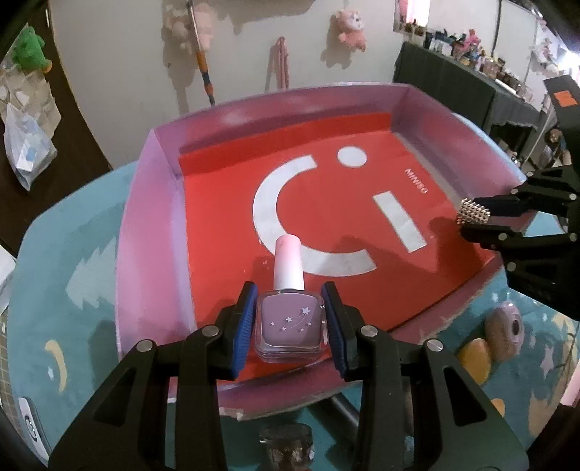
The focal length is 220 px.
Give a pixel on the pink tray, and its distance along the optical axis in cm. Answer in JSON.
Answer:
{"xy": [152, 232], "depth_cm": 13.8}

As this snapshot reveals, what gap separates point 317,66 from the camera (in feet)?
3.082

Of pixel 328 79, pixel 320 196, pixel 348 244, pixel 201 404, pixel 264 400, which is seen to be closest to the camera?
pixel 201 404

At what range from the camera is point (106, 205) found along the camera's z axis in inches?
8.35

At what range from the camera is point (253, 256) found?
0.167 m

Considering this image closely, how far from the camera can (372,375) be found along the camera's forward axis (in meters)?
0.052

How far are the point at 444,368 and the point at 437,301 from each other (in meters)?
0.105

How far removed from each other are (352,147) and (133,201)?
218 mm

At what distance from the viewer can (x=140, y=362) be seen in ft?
0.169

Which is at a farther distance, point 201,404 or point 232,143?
point 232,143

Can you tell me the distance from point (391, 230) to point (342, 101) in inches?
6.00

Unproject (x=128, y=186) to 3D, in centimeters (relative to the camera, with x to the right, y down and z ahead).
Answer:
(-20.2, -5.7, 22.6)

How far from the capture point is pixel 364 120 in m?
0.231

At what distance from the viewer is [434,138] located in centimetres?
21.7

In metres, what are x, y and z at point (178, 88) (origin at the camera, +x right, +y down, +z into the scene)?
(-0.529, -0.686, 0.820)

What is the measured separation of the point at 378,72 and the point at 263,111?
1323 mm

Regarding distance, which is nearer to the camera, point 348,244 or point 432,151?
point 348,244

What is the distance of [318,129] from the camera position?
226mm
